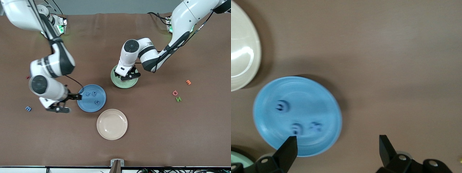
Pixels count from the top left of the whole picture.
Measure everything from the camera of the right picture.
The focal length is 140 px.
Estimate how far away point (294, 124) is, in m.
0.335
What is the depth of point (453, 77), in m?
0.300
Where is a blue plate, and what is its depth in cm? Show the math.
Location: (311, 104)
Endpoints: (254, 101), (340, 130)
Size in the image = √((340 − 254)² + (130 − 101)²) = 91 px
Physical size ≈ 20.0 cm
Depth = focal length × physical size / size in the image = 140 × 20.0 / 91 = 30.8 cm
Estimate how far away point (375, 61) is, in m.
0.297
